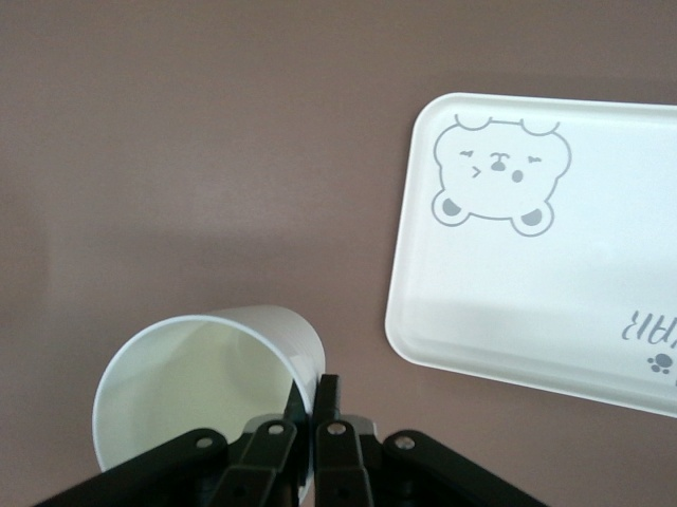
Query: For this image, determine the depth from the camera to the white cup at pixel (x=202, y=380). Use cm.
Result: around 20 centimeters
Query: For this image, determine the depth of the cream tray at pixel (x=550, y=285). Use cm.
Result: around 32 centimeters
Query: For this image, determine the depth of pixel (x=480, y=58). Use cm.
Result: around 33 centimeters
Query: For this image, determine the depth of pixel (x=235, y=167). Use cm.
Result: around 38 centimeters
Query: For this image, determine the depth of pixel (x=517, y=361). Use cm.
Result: around 33 centimeters
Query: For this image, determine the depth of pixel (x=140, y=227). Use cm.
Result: around 41 centimeters
